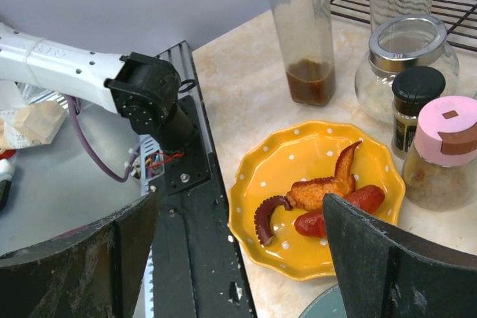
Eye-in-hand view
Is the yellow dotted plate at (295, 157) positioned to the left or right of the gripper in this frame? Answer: right
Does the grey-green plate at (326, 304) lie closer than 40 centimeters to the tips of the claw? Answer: yes
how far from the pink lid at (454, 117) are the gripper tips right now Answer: about 18.3 centimeters
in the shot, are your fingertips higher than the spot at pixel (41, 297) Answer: yes
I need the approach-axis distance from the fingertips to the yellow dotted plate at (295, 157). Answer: about 16.2 centimeters
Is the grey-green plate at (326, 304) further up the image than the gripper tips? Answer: no
